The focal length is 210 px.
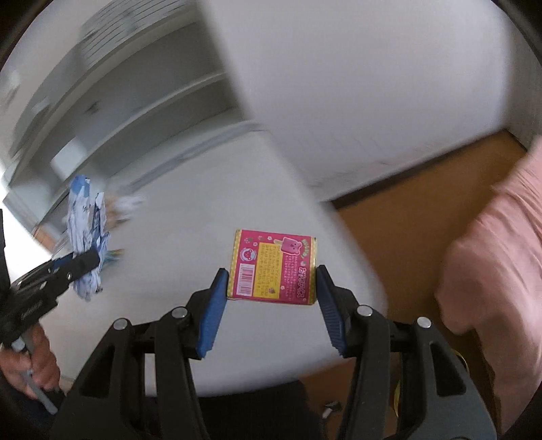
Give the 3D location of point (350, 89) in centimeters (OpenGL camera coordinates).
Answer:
(27.4, 46.8, -58.4)

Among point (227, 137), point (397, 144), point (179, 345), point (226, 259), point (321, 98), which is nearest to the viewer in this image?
point (179, 345)

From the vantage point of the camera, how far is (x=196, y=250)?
22.7 cm

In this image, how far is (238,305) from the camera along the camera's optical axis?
17.5 centimetres

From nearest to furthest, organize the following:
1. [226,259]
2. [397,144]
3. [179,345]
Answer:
[179,345], [226,259], [397,144]

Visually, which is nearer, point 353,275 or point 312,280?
point 312,280

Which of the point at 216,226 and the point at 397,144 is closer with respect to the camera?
the point at 216,226

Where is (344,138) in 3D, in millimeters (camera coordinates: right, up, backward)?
(283, 331, -737)

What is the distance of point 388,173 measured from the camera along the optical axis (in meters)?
0.950

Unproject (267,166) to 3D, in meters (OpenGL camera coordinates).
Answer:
(-0.006, 0.079, -0.286)

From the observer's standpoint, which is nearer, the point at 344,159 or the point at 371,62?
the point at 371,62

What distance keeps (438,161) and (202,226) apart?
4.734ft

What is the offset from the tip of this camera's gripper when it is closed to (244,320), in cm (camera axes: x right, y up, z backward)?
(-2.5, -4.8, -3.6)

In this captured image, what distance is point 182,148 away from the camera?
426 mm

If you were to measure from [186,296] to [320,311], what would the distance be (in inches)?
5.23

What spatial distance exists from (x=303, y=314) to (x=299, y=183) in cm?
15.3

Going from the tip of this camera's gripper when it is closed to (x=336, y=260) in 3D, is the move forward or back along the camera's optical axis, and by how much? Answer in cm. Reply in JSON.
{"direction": "forward", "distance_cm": 4.7}

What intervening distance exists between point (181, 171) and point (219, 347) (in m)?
0.313

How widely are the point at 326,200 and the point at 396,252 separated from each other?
16.14 inches

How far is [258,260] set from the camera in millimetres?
119

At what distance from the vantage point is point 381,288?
730 mm

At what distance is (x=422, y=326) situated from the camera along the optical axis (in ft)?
0.197

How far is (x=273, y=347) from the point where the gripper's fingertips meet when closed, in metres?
0.066

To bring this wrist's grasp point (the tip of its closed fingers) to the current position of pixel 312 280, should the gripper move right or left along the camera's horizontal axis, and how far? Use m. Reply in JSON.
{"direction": "right", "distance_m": 0.022}

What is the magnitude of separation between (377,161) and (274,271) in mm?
964

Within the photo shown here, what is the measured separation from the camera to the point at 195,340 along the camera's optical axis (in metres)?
0.065

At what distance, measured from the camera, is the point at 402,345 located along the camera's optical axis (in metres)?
0.062
